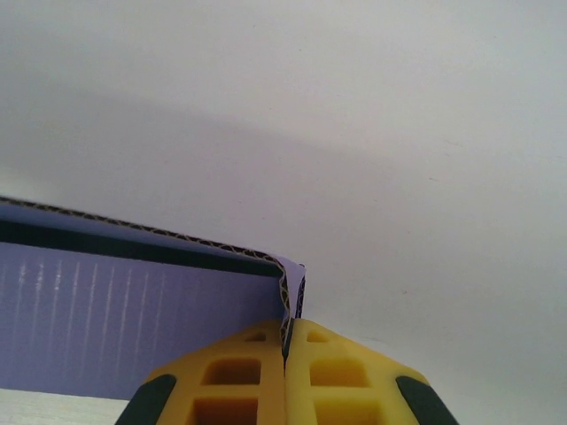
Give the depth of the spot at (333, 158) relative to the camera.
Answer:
It's about 231 millimeters away.
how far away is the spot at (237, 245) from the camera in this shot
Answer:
Around 209 millimeters.
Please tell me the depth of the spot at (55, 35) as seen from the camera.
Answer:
It's roughly 225 millimeters from the lens.
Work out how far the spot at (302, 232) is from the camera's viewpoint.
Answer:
216 millimeters.
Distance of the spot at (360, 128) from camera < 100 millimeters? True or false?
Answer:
False.
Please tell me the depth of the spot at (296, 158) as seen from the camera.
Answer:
Roughly 228 millimeters from the viewpoint.
